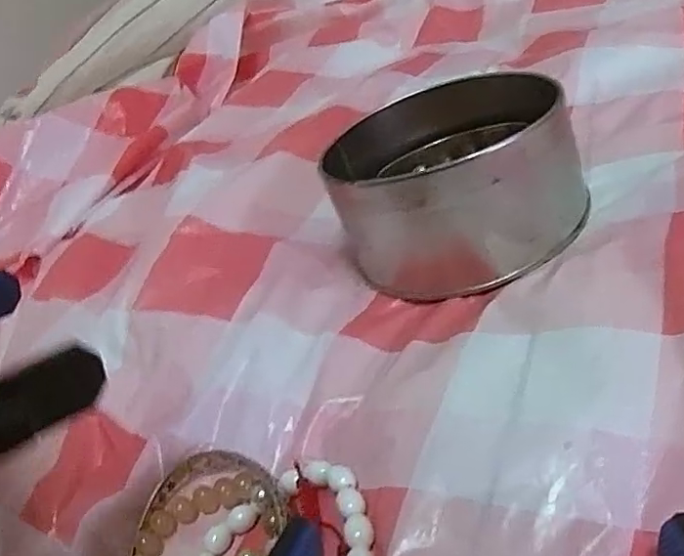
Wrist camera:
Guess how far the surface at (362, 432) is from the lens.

17.0cm.

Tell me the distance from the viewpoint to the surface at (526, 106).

23.2cm.

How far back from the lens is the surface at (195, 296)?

24.9cm.

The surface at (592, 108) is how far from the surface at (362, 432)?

19.3cm.

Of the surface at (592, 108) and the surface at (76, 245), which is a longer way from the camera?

The surface at (76, 245).

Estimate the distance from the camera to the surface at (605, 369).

14.4cm.

